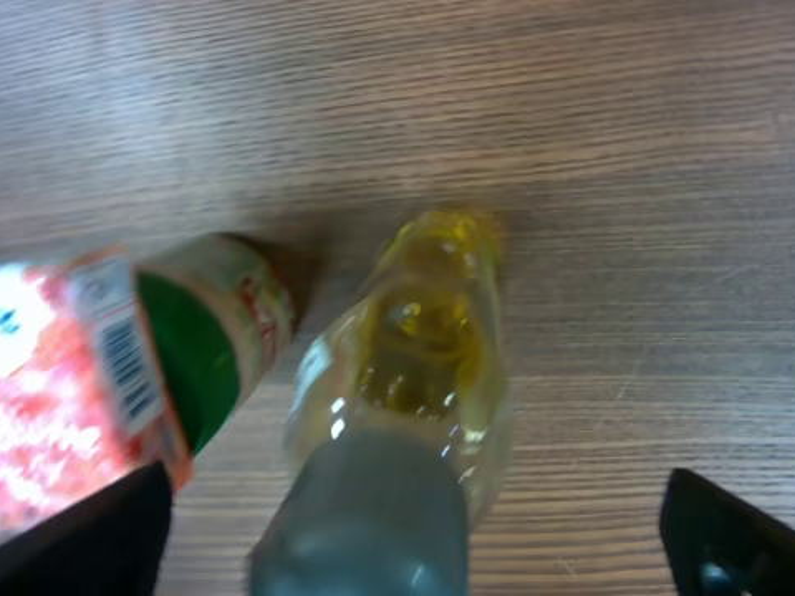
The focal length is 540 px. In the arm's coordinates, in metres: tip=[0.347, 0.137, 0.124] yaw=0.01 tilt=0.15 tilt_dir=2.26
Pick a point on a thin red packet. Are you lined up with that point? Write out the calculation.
Thin red packet: at (20, 336)
Going straight down, the gripper lands at: (448, 280)
Offset right in the image ≈ -0.096 m
Offset up in the image ≈ 0.014 m (measured in the arm's xy plane; from this camera angle, the point appears below the landing spot)
Image right, in the arm's axes = (cos(yaw), sin(yaw)) = (cos(0.01), sin(0.01)) = (1.000, 0.010)
Image up, in the arm's axes = (-sin(yaw), cos(yaw)) = (-0.010, 1.000)
Move = offset right · image right + offset up · image up = -0.096 · (1.000, 0.010) + 0.014 · (-0.010, 1.000) = (-0.096, 0.013) m
New position = tip + move = (0.347, 0.137) + (-0.096, 0.013) = (0.251, 0.150) m
Length of the move = √((-0.096)² + 0.013²) = 0.097 m
Lined up (within 0.02 m)? 0.097 ≥ 0.02, so no
